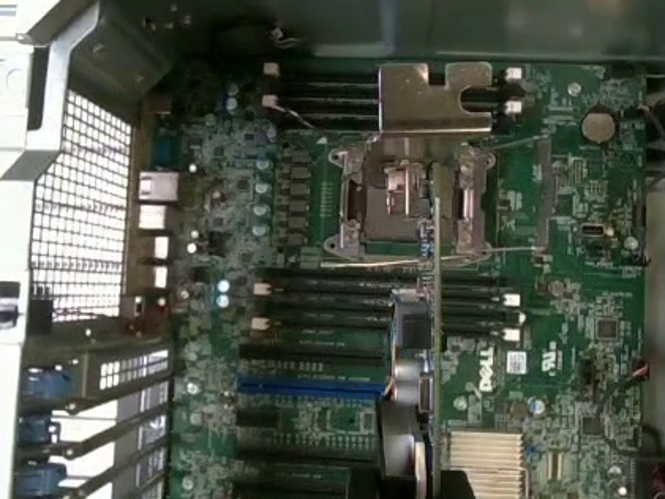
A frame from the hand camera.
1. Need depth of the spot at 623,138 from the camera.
About 37 cm from the camera.
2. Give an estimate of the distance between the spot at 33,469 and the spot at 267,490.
My estimate is 15 cm.
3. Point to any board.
566,338
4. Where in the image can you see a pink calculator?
I can't spot any pink calculator.
